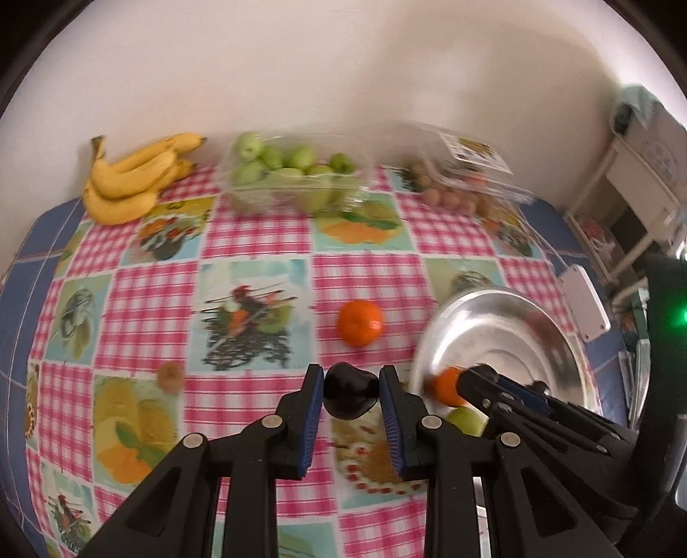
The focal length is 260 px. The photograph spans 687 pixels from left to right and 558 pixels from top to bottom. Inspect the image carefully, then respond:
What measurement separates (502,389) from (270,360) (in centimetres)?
17.8

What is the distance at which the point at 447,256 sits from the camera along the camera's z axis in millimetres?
300

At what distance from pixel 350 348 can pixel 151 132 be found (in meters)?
0.432

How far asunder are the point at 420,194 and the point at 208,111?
0.346 metres

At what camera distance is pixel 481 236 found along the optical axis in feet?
1.085

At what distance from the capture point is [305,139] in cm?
31.5

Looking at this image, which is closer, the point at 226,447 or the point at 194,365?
the point at 226,447

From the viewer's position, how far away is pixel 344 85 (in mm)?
278

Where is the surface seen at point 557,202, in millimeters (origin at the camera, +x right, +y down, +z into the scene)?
(522, -249, 469)

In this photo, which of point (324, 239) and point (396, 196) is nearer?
point (324, 239)

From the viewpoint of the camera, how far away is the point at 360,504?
0.538 ft

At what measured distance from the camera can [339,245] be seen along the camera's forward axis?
0.930 ft

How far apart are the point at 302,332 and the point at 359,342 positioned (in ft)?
0.176

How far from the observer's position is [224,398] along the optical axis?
0.192 metres

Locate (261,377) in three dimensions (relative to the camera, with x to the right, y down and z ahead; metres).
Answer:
(-0.072, 0.064, 0.206)

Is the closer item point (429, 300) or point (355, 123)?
point (429, 300)

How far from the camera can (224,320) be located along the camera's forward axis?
0.741 ft
